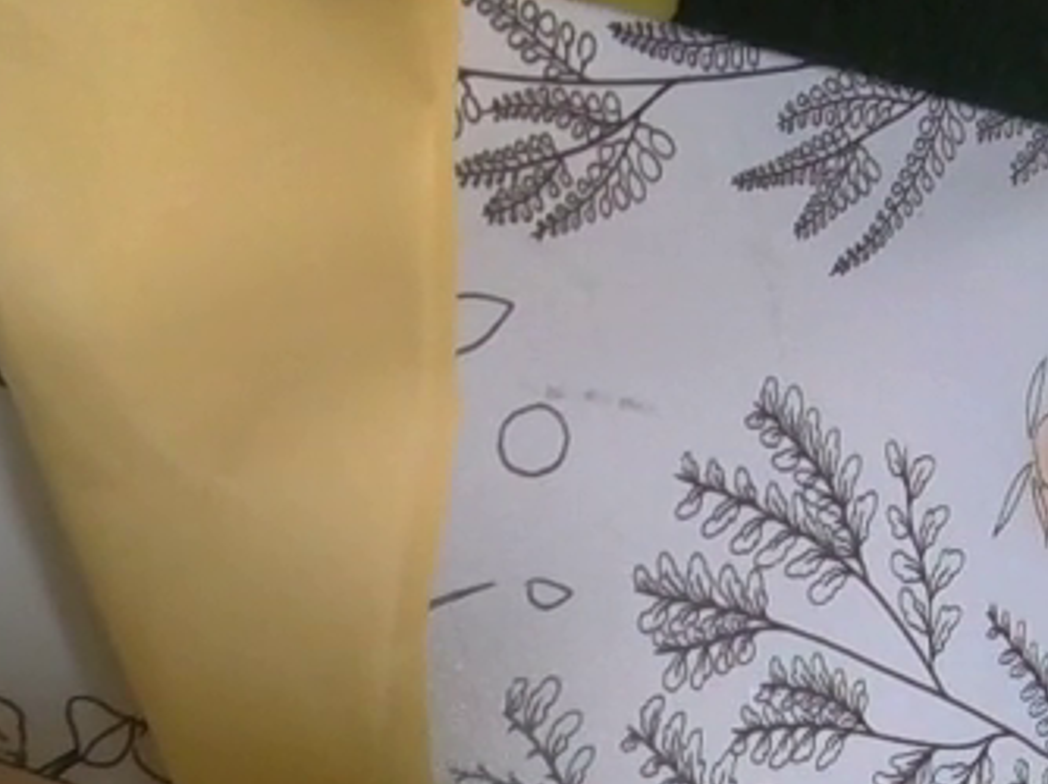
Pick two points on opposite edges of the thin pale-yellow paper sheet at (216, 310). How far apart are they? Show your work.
Physical size ~ 3.1 cm
Edge pixels: (11, 384), (449, 228)
Size in the image = sqrt((449 - 11)**2 + (384 - 228)**2) = 465 px
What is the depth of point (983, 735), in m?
0.13
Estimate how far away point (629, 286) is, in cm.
9.7
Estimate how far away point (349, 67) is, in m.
0.08
